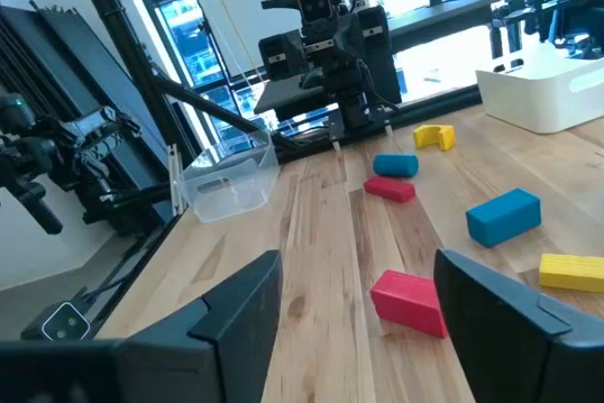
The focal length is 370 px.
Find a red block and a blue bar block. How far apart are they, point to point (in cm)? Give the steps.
Red block: at (404, 296), depth ≈ 28.0 cm
Blue bar block: at (506, 217), depth ≈ 33.2 cm
Gap across the image ≈ 12.0 cm
Depth gap = 33.2 - 28.0 = 5.2 cm
Total distance = √(gap across the image² + depth gap²) = √(12.0² + 5.2²) = 13.1 cm
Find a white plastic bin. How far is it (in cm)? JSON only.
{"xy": [559, 92], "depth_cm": 47.0}
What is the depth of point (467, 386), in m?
0.232
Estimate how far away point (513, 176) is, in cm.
43.5
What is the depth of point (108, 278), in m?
2.614
